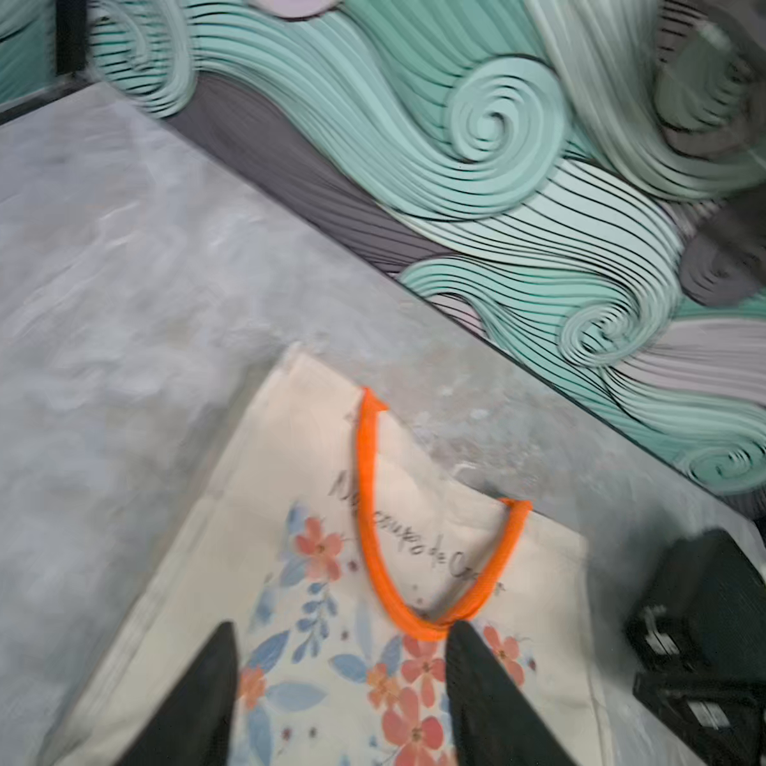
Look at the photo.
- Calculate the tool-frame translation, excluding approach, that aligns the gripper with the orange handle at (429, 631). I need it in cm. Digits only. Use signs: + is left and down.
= (-5.9, 18.5)
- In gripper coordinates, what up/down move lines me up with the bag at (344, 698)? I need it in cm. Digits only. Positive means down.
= 18.0
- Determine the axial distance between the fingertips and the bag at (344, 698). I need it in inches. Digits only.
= 3.4
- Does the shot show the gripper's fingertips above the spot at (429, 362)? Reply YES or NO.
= NO
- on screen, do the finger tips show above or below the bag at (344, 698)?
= above
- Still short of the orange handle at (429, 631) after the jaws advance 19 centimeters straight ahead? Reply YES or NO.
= NO
